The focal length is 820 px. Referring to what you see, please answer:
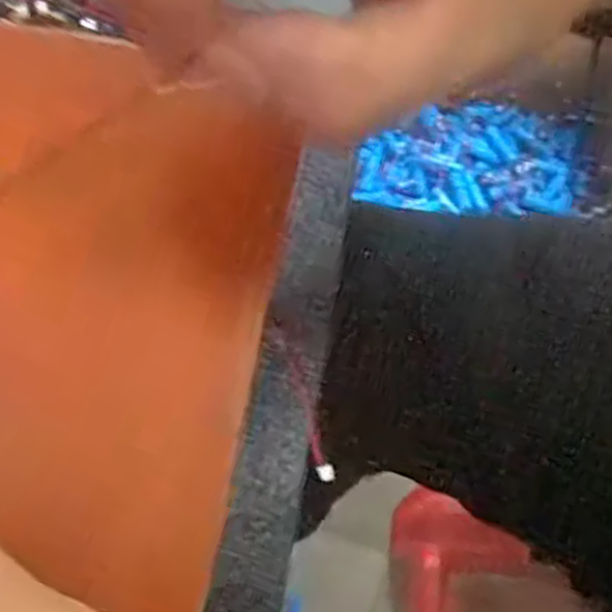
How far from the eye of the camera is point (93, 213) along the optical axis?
20.1 cm

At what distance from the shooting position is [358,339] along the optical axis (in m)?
0.50

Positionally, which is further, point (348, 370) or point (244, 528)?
point (348, 370)

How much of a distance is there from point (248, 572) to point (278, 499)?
0.03 metres

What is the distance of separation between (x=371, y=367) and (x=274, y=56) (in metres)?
0.37

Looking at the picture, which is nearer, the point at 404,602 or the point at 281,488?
the point at 281,488

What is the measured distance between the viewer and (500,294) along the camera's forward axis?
488 millimetres

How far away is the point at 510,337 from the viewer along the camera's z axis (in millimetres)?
492

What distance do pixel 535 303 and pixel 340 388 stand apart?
0.408 feet

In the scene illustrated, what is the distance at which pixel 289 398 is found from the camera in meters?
0.31

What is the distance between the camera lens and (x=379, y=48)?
0.15 metres

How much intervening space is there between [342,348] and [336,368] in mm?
13

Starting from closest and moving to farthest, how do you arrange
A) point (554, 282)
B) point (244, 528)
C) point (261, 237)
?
point (261, 237), point (244, 528), point (554, 282)

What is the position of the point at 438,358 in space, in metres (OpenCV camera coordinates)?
(0.079, 0.031, 0.499)

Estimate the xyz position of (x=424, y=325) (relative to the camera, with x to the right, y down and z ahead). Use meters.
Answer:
(0.070, 0.012, 0.498)

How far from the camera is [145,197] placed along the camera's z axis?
20.1 centimetres

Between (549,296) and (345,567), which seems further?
(345,567)

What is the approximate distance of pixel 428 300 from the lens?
496 mm

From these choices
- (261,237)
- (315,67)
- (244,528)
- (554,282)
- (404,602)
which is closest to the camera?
(315,67)

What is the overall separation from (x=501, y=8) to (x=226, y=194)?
76 millimetres

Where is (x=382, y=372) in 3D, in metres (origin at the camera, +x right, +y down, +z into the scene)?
(0.046, 0.040, 0.504)

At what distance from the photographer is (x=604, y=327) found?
18.77 inches

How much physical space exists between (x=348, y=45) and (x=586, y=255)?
14.17 inches
